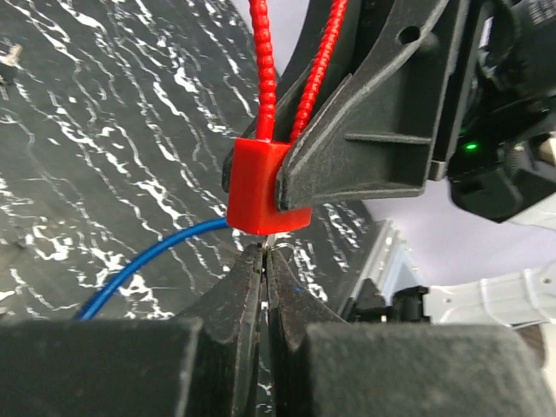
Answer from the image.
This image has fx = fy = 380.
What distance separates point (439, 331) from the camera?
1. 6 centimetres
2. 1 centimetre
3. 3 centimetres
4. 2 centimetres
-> 3
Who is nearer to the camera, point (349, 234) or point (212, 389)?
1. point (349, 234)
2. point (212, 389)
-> 2
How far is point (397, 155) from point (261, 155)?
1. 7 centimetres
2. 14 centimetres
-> 1
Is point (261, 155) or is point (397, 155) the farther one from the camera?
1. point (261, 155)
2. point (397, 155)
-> 2
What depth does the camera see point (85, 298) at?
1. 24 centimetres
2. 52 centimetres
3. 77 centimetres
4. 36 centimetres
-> 4
